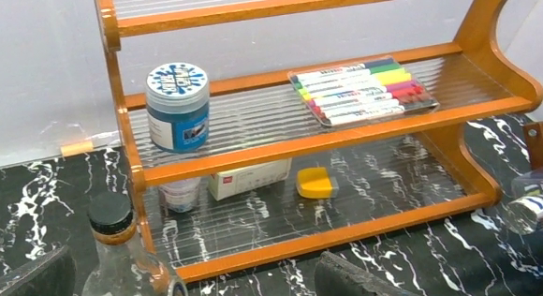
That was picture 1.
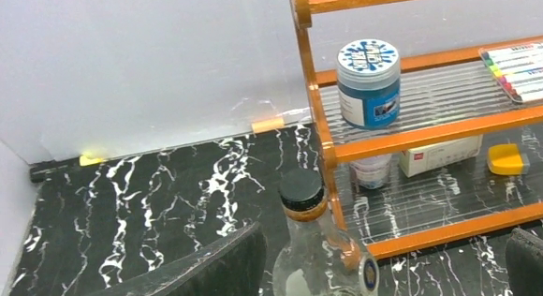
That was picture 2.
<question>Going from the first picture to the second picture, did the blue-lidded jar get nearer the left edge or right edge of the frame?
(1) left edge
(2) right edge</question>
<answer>(2) right edge</answer>
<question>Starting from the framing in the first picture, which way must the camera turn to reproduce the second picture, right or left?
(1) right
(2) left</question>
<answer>(2) left</answer>
